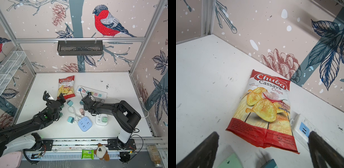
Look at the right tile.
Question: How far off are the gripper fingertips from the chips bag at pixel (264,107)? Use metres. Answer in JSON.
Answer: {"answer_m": 0.182}

